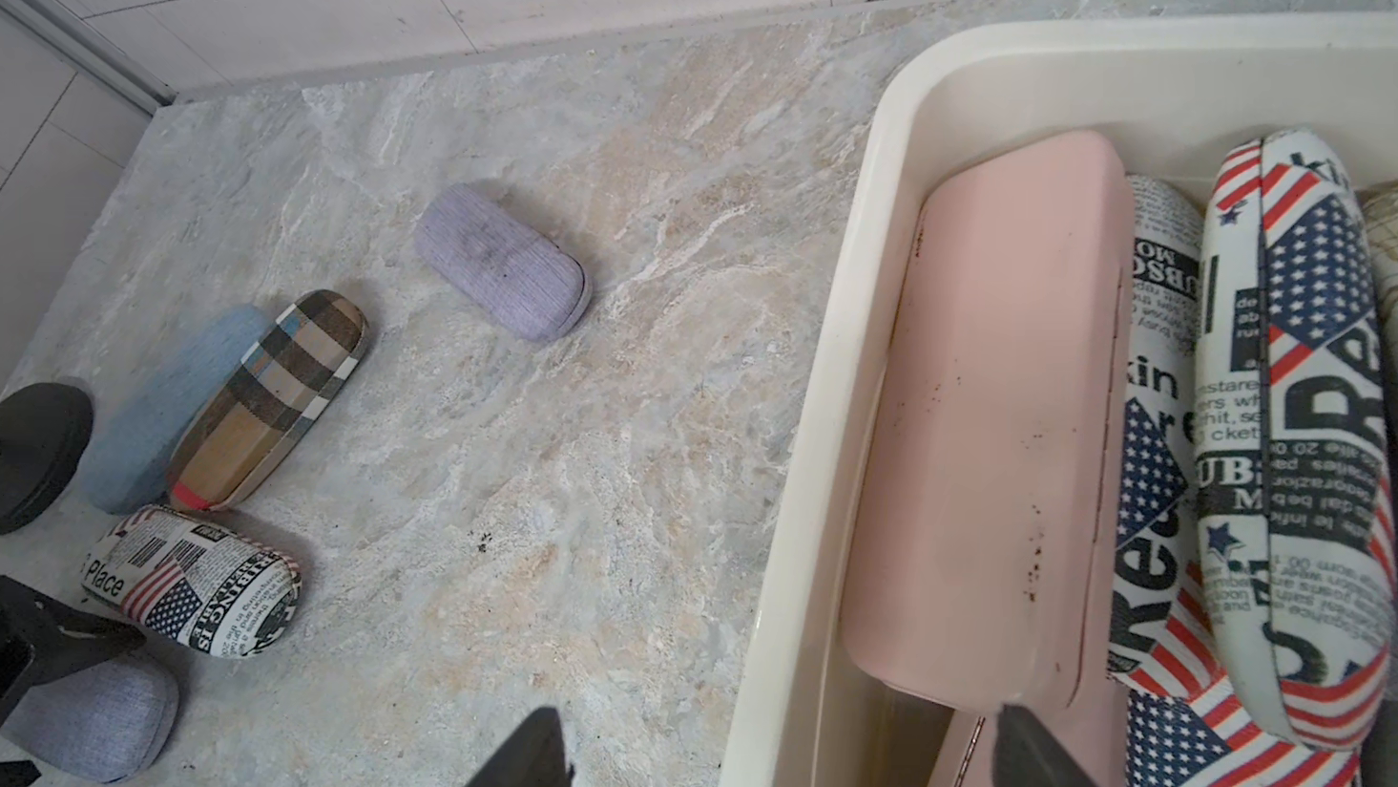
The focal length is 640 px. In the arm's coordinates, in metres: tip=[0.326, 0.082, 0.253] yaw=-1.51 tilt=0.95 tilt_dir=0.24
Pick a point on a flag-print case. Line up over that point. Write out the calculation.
Flag-print case: pixel (1291, 436)
Going straight down, the gripper lands at: (893, 722)
Offset right in the image ≈ 0.113 m
Offset up in the image ≈ 0.060 m
Image right, in the arm's axes = (cos(yaw), sin(yaw)) = (cos(-1.51), sin(-1.51)) = (0.061, -0.998)
Image up, in the arm's axes = (-sin(yaw), cos(yaw)) = (0.998, 0.061)
Move = offset right × image right + offset up × image up = 0.113 × (0.061, -0.998) + 0.060 × (0.998, 0.061) = (0.067, -0.109) m
Target = tip + move = (0.326, 0.082) + (0.067, -0.109) = (0.393, -0.027) m
Length of the move = √(0.067² + (-0.109)²) = 0.128 m
Lined up already (within 0.02 m)? 0.128 ≥ 0.02, so no
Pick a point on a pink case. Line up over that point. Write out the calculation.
Pink case: pixel (991, 436)
Going straight down, the gripper lands at: (893, 722)
Offset right in the image ≈ 0.044 m
Offset up in the image ≈ 0.068 m
Image right, in the arm's axes = (cos(yaw), sin(yaw)) = (cos(-1.51), sin(-1.51)) = (0.061, -0.998)
Image up, in the arm's axes = (-sin(yaw), cos(yaw)) = (0.998, 0.061)
Move = offset right × image right + offset up × image up = 0.044 × (0.061, -0.998) + 0.068 × (0.998, 0.061) = (0.071, -0.040) m
Target = tip + move = (0.326, 0.082) + (0.071, -0.040) = (0.397, 0.042) m
Length of the move = √(0.071² + (-0.040)²) = 0.081 m
Lined up already (within 0.02 m)? 0.081 ≥ 0.02, so no
